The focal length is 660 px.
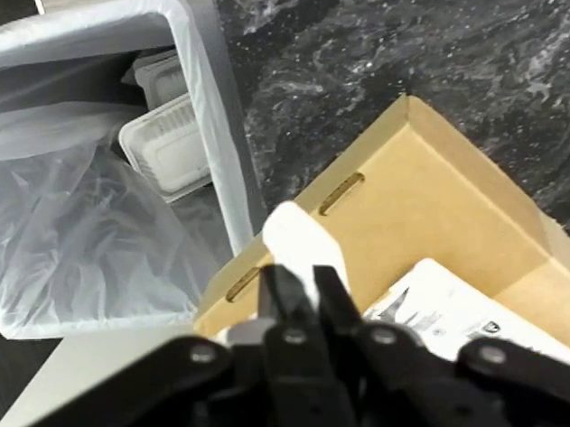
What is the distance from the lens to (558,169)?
48.8 centimetres

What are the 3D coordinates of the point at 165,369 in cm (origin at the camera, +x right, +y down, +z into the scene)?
(-2.1, 2.7, 11.2)

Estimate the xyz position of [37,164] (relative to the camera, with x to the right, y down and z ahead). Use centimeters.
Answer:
(-35.3, -7.1, 91.1)

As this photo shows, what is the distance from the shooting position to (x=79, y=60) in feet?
3.272

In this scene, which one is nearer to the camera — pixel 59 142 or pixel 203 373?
pixel 203 373

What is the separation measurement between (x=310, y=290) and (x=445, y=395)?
60mm

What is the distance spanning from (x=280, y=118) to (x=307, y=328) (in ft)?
1.244

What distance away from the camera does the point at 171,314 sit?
779mm

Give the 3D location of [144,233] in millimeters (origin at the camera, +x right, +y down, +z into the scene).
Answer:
(-197, 27, 908)

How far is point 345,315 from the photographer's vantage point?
14.5cm

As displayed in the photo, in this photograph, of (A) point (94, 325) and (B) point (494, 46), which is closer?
(B) point (494, 46)

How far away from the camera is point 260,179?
0.523 meters

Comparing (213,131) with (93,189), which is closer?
(213,131)

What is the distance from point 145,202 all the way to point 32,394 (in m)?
0.457

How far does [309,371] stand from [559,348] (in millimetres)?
365

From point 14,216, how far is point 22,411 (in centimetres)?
45.2

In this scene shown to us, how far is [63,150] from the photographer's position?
967 millimetres

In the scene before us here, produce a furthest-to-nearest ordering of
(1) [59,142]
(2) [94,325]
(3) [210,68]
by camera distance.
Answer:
(1) [59,142], (2) [94,325], (3) [210,68]

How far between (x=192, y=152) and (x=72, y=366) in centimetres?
47.7

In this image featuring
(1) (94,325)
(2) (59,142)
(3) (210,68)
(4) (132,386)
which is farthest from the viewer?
(2) (59,142)

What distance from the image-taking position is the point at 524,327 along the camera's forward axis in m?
0.433

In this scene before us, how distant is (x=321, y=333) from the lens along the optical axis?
0.133 meters

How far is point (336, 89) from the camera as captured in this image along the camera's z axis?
1.604 feet
